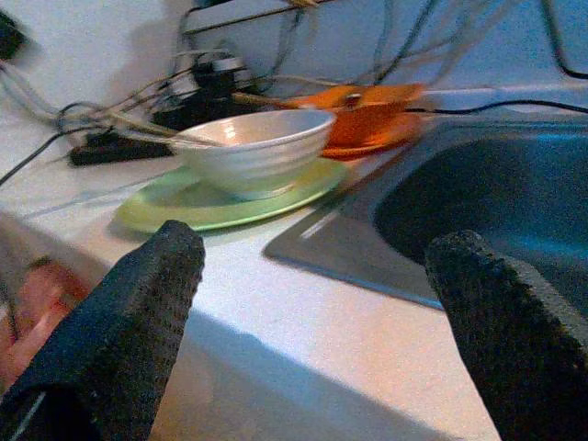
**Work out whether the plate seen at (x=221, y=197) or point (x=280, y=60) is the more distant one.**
Point (x=280, y=60)

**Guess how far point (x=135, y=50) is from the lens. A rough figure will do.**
81 cm

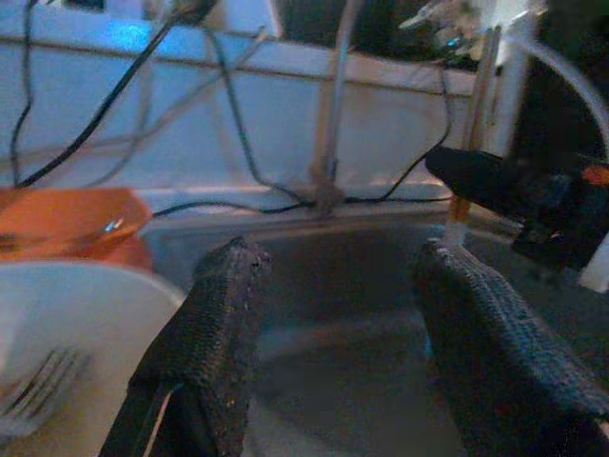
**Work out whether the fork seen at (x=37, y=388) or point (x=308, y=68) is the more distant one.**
Point (x=308, y=68)

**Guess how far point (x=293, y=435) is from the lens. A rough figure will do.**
42 cm

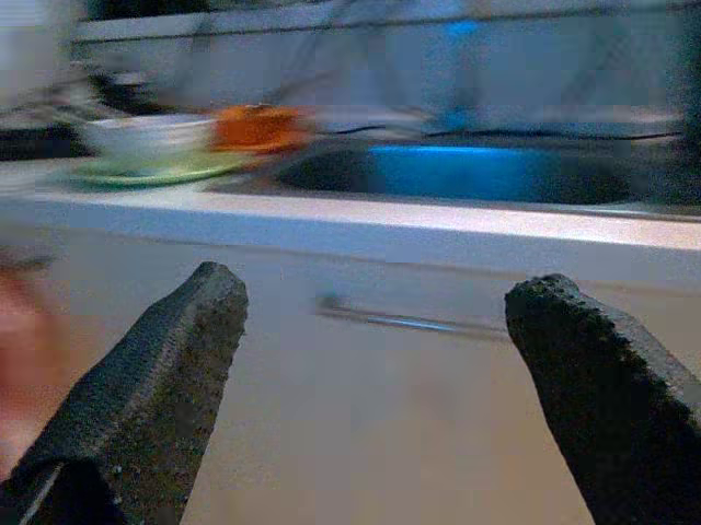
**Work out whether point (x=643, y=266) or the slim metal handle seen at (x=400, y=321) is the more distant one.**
The slim metal handle seen at (x=400, y=321)

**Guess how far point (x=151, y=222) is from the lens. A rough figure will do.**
45 cm

